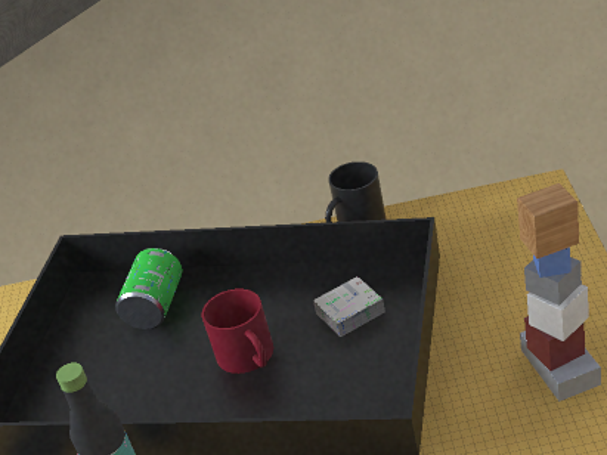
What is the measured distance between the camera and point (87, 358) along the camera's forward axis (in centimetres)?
159.2

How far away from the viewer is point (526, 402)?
1358mm

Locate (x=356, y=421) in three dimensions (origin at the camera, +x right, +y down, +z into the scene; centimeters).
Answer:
(6.5, 23.7, 129.5)

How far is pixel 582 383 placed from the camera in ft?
4.404

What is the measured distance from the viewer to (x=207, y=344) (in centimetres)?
156.4

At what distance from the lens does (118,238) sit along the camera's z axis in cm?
170.6

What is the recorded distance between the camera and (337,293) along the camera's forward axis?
61.29 inches

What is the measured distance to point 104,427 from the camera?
49.50 inches

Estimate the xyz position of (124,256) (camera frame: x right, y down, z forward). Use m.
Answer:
(-0.284, 0.046, 1.728)

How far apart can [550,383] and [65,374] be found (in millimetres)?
603

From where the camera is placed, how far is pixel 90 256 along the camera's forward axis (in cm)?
174.0
